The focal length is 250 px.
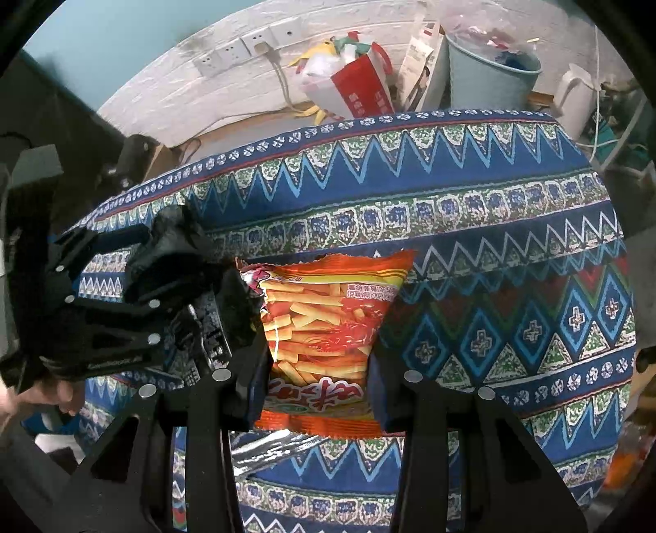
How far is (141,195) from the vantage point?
0.236 m

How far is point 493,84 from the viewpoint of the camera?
322 millimetres

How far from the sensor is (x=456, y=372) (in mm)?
126

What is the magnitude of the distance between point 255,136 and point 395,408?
869mm

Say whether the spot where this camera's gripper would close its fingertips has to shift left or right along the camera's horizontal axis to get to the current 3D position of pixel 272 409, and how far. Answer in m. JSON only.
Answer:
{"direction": "left", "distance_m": 0.020}

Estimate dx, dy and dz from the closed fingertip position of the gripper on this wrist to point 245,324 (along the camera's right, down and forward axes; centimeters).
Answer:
(-4.7, 0.1, 2.6)

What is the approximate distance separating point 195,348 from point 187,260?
0.061 m

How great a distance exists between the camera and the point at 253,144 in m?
0.192

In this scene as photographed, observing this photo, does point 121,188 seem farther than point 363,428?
Yes

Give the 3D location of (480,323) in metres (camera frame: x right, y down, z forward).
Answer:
(0.099, 0.035, 0.127)

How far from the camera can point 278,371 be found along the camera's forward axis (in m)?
0.089

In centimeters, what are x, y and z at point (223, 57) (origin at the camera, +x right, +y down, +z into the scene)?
(-26.9, -59.6, 50.5)

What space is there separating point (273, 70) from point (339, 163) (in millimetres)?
657

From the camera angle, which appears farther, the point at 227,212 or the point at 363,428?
the point at 227,212

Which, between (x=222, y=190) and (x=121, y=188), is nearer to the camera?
(x=222, y=190)

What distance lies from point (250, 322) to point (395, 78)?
683 millimetres

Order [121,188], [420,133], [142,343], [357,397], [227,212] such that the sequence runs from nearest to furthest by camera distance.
[357,397], [142,343], [420,133], [227,212], [121,188]

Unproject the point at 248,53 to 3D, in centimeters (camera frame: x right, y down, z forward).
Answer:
(-19.2, -59.4, 50.3)

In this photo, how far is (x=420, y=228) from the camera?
15.3 centimetres

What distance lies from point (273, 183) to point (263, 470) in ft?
0.728

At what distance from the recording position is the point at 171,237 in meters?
0.163

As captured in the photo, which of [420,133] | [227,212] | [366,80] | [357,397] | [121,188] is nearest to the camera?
[357,397]

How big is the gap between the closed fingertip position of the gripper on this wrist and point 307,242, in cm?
7.1

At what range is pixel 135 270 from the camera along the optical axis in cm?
15.1

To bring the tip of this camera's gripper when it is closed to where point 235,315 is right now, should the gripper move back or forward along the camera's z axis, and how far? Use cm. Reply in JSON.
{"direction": "forward", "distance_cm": 2.6}

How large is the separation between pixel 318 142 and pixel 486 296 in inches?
6.21

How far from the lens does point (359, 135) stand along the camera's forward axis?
0.164m
